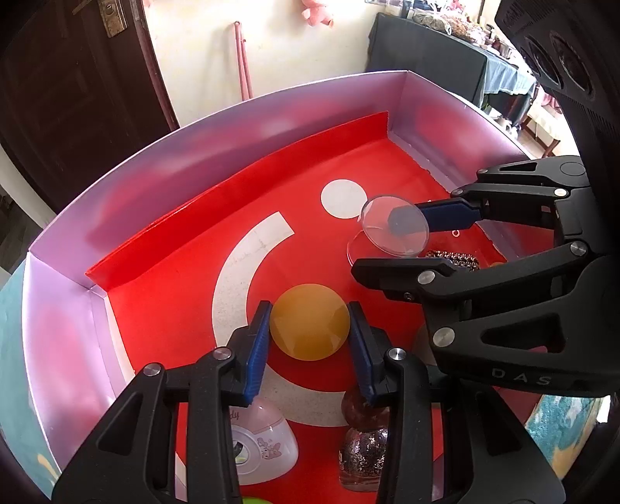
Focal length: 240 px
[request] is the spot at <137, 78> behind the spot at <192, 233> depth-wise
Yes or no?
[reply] yes
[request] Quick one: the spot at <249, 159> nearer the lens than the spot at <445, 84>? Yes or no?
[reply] yes
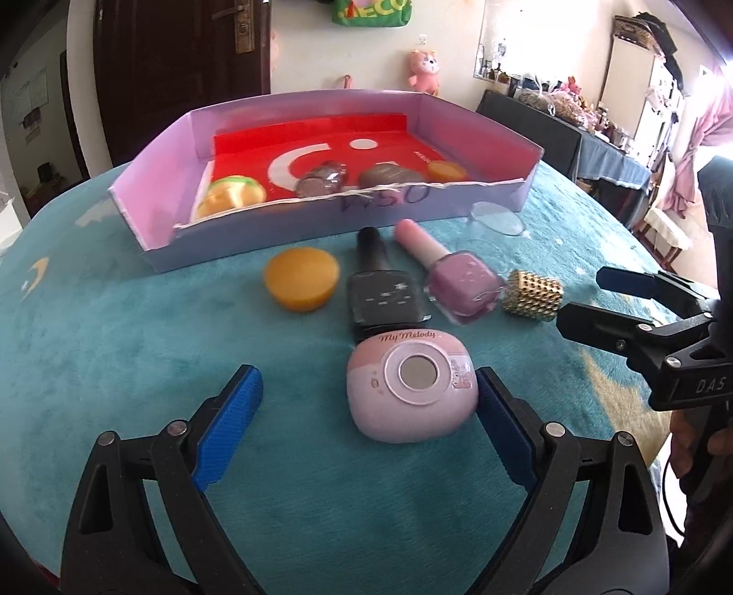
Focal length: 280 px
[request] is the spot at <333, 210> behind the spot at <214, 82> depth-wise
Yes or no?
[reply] no
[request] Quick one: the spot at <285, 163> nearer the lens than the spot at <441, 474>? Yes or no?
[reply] no
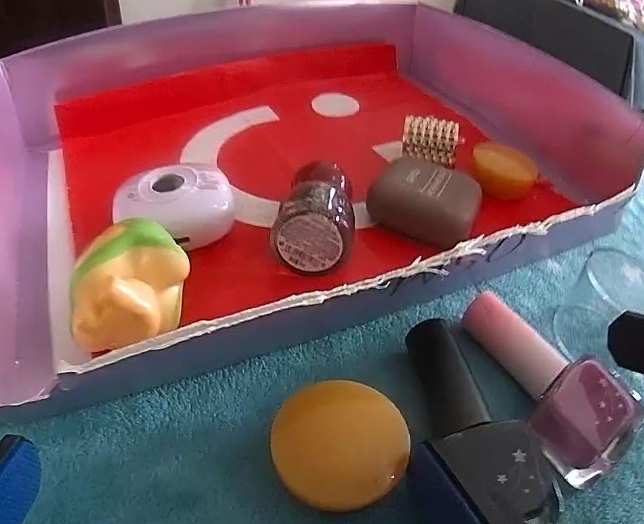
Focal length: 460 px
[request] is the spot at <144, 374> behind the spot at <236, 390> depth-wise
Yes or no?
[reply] no
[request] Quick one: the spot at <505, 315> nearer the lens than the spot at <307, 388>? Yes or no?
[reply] no
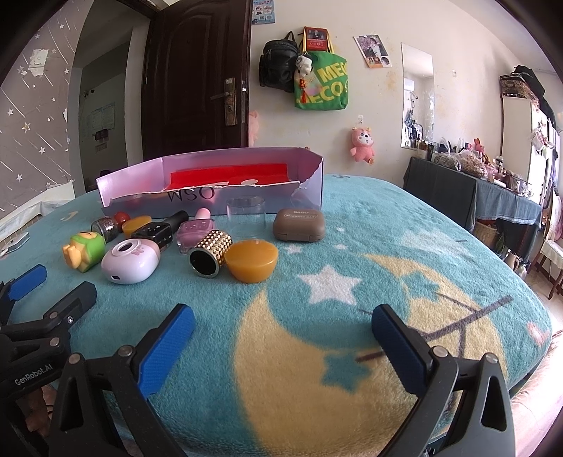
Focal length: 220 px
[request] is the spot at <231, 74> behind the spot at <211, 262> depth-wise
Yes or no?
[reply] yes
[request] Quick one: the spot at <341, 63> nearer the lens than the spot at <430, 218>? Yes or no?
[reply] no
